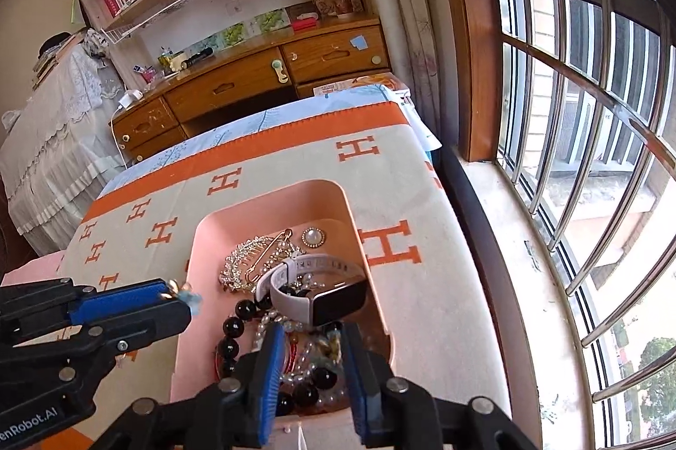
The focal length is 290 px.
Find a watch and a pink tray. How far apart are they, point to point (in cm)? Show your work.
Watch: pixel (340, 299), depth ≈ 16.8 cm
Pink tray: pixel (306, 204), depth ≈ 24.5 cm
Gap across the image ≈ 7.3 cm
Depth gap = 24.5 - 16.8 = 7.7 cm
Total distance = sqrt(gap across the image^2 + depth gap^2) = sqrt(7.3^2 + 7.7^2) = 10.6 cm
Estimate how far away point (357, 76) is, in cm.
82.6
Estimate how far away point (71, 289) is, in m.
0.12
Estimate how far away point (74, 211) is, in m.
1.23
